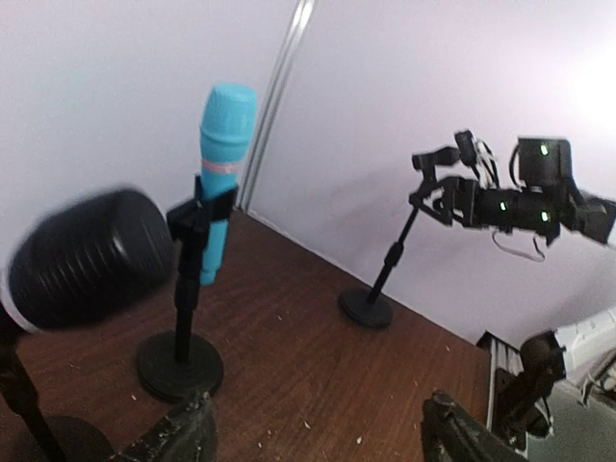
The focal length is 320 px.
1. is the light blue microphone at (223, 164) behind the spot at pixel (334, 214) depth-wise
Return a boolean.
False
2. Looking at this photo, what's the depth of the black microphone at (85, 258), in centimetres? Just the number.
8.0
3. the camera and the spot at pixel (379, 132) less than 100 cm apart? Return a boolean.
True
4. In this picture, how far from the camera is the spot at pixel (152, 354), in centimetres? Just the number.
34.2
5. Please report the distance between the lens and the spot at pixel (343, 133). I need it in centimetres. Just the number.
71.2
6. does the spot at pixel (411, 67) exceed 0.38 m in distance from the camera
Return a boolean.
True
